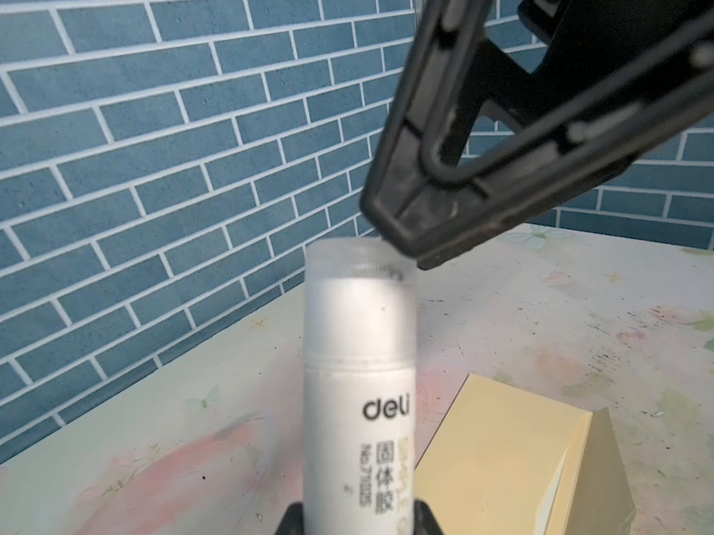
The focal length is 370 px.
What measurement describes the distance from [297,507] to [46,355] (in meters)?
0.495

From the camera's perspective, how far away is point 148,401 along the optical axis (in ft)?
1.446

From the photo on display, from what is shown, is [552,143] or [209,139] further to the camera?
[209,139]

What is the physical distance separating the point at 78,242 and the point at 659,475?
1.973 ft

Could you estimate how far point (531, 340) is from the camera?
0.418 m

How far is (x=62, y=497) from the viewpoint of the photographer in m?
0.341

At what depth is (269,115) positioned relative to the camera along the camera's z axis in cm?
56.6

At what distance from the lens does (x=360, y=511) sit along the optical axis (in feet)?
0.223

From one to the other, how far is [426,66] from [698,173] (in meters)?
0.677

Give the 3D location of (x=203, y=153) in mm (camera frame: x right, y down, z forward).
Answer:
(-207, -139, 512)

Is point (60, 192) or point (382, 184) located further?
point (60, 192)

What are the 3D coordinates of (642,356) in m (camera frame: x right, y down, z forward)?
(0.289, 0.086, 0.372)

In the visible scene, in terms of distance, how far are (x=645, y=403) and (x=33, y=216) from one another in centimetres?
63.1

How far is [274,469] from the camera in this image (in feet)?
1.081

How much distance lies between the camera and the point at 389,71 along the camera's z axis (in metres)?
0.714

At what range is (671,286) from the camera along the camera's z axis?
18.09 inches

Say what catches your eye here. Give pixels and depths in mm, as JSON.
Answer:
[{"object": "white glue stick", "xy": [358, 399], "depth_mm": 71}]

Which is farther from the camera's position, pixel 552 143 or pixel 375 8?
pixel 375 8
